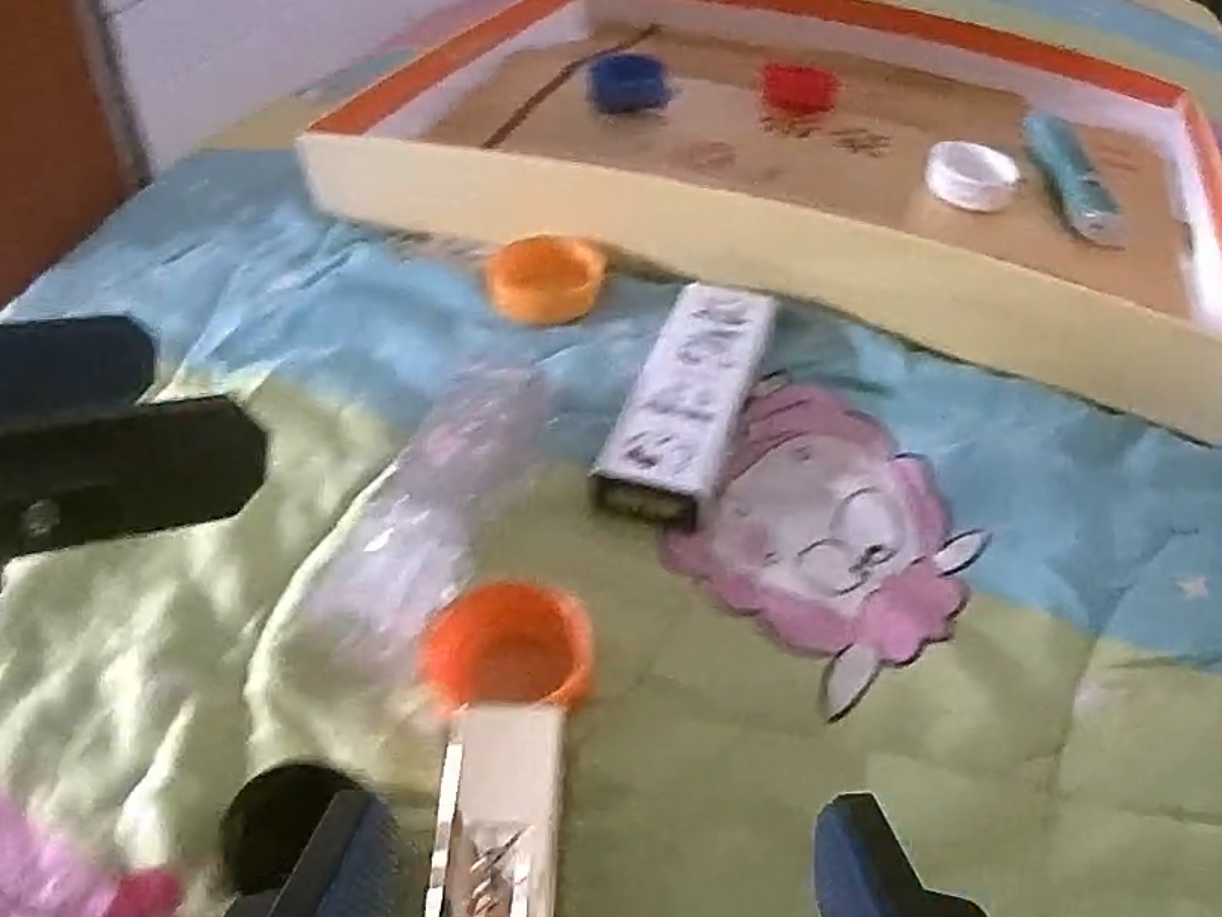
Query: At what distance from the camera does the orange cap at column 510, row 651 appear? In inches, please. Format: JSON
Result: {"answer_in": 6.9}
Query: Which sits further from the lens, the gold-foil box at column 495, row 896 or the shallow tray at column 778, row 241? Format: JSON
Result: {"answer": "shallow tray"}
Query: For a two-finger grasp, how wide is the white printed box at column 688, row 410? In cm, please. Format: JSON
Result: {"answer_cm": 2.6}
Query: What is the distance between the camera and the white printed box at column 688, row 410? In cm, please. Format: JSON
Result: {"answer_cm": 20.7}
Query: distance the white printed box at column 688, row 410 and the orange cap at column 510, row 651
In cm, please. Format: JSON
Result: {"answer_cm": 7.1}
